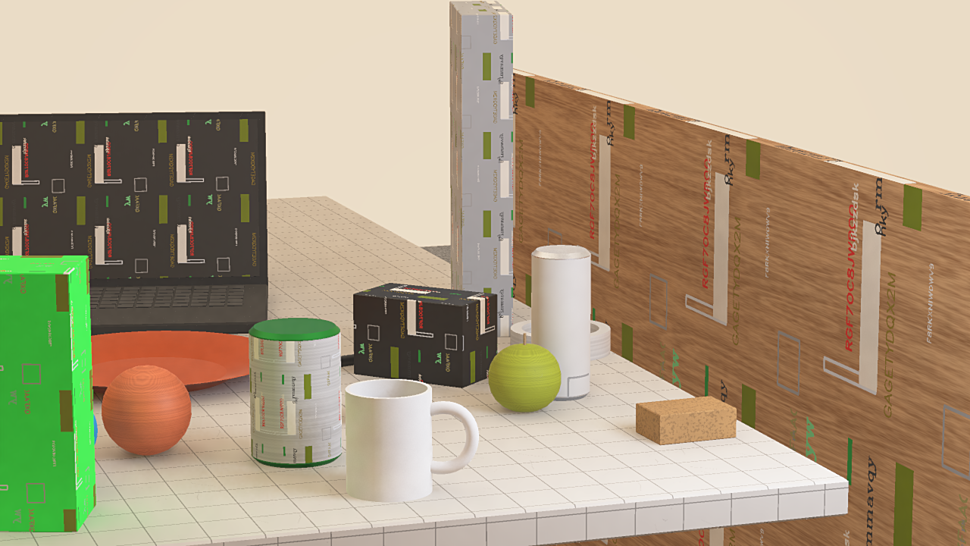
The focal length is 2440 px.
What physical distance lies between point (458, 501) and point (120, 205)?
0.929m

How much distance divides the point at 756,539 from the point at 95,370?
80.6 cm

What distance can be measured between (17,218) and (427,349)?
2.073ft

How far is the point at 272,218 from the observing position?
3197 mm

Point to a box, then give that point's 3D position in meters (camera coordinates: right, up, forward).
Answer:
(686, 420), at (0.168, -0.123, 2.034)

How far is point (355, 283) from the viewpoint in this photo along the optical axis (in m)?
2.743

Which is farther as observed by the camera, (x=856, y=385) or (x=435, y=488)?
(x=856, y=385)

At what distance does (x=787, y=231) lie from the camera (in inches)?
101.47

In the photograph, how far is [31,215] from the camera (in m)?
2.666

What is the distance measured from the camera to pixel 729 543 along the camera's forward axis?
277.1 cm

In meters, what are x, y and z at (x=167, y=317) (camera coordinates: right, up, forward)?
(-0.326, -0.045, 2.500)

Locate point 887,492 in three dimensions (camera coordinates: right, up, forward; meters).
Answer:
(0.395, -0.216, 2.400)

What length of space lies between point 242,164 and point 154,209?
10.9 cm

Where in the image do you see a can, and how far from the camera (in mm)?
(295, 392), 1945 mm

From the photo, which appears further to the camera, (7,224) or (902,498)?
(7,224)

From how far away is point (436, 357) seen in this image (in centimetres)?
224.4

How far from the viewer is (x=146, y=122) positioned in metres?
2.685

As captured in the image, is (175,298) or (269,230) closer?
(175,298)

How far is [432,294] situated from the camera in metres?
2.274
